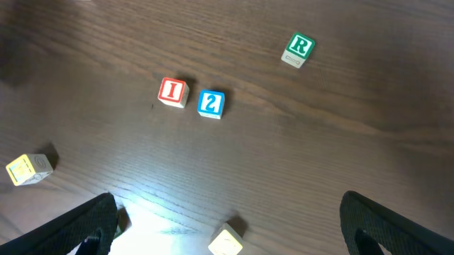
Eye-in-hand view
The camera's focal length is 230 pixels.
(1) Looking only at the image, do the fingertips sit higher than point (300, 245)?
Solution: Yes
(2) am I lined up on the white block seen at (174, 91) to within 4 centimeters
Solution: No
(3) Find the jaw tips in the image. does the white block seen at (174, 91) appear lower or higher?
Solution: Higher
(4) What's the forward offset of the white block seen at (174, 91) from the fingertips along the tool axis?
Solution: About 21.4 centimeters
